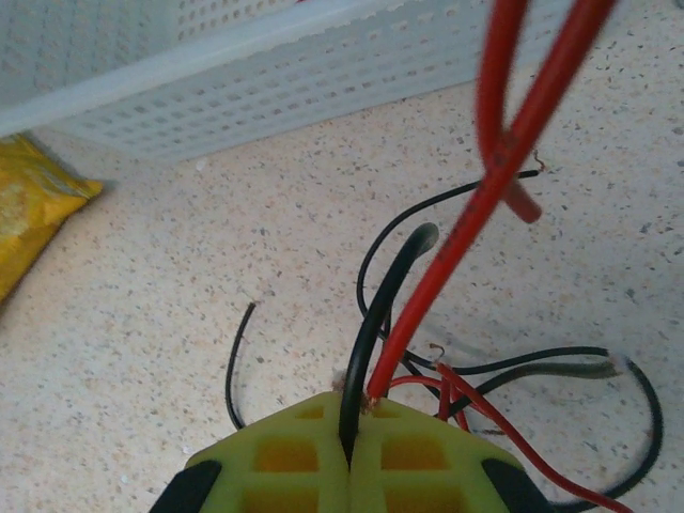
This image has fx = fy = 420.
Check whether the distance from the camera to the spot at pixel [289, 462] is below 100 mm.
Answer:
yes
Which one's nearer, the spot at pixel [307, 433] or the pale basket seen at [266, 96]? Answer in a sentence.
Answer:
The spot at pixel [307, 433] is closest.
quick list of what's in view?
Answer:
Red and black wires, a pale plastic basket, a shiny yellow packet and the gripper's jaws on a speckled surface.
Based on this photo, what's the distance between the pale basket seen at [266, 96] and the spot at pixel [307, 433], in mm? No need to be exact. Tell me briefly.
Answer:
About 178 mm, straight-line.
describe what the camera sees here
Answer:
A yellow-green gripper is over a speckled pale surface with red and black wires around its jaws, near a whitish perforated basket and a yellow packet.
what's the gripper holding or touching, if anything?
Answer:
looks like a red wire and a black wire
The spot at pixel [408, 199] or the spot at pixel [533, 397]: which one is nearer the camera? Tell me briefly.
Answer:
the spot at pixel [533, 397]
